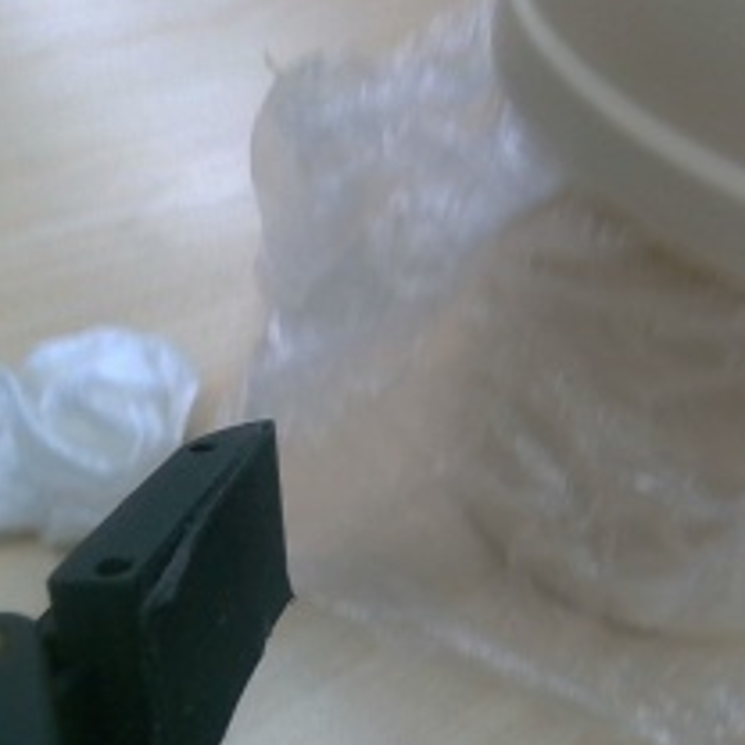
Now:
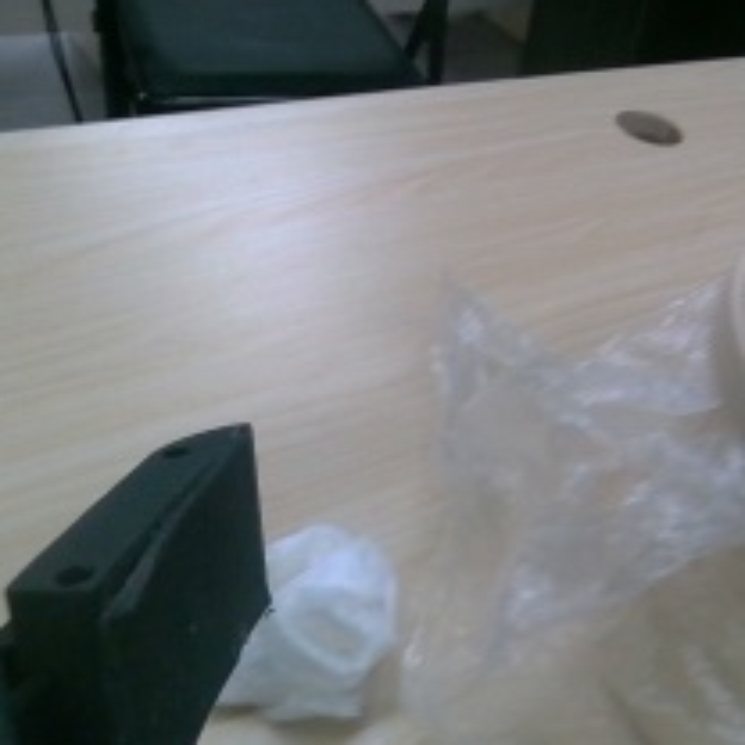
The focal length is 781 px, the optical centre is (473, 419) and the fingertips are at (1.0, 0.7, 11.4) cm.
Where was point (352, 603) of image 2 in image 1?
[122, 395]
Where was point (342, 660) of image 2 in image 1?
[102, 456]
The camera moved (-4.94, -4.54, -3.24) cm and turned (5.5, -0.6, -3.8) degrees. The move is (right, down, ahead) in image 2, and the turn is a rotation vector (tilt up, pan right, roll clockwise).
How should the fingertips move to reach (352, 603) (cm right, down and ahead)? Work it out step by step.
In image 1: (122, 395)
Lens distortion: small
Corrected for the turn = (122, 395) rotated by (-5.5, 0.6, 3.8) degrees = (132, 447)
Disparity in x = 132 - 352 = -220 px
Pixels from centre = 132 - 473 = -341 px
Depth = (focal length * move right - pixels from centre * move ahead) / disparity = (781 * (-4.94) - (-341) * (-3.24)) / (-220) = (-3858.14 - 1104.84) / (-220) = -4962.98 / (-220) = 22.6 cm
Right of the camera = (x - centre x) * depth / focal length = (352 - 473) * 22.6 / 781 = -3.5 cm
Down from the camera = (y - centre y) * depth / focal length = (603 - 419) * 22.6 / 781 = 5.3 cm
Offset = (right, down, depth) - fingertips = (-3.5, 5.3, 22.6) - (1.0, 0.7, 11.4) = (-4.5, 4.6, 11.2) cm
Would the fingertips close on that exact spot? no
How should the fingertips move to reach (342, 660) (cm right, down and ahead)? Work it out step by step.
In image 1: (102, 456)
Lens distortion: small
Corrected for the turn = (102, 456) rotated by (-5.5, 0.6, 3.8) degrees = (105, 507)
Disparity in x = 105 - 342 = -237 px
Pixels from centre = 105 - 473 = -368 px
Depth = (focal length * move right - pixels from centre * move ahead) / disparity = (781 * (-4.94) - (-368) * (-3.24)) / (-237) = (-3858.14 - 1192.32) / (-237) = -5050.46 / (-237) = 21.3 cm
Right of the camera = (x - centre x) * depth / focal length = (342 - 473) * 21.3 / 781 = -3.6 cm
Down from the camera = (y - centre y) * depth / focal length = (660 - 419) * 21.3 / 781 = 6.6 cm
Offset = (right, down, depth) - fingertips = (-3.6, 6.6, 21.3) - (1.0, 0.7, 11.4) = (-4.6, 5.9, 9.9) cm
Would the fingertips close on that exact spot? no
